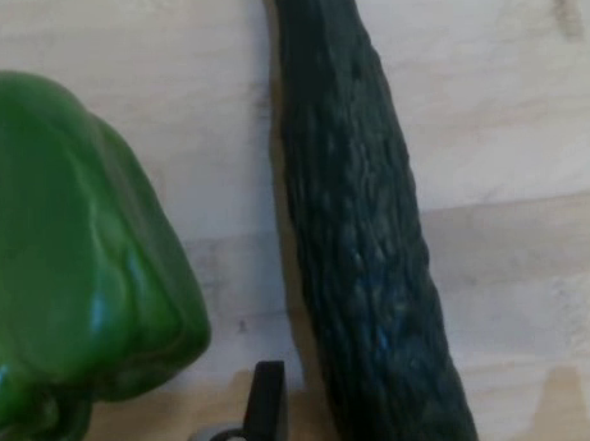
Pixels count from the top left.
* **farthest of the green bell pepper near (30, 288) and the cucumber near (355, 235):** the cucumber
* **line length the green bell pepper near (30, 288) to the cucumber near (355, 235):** 3.0 inches
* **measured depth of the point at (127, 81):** 9.3 inches
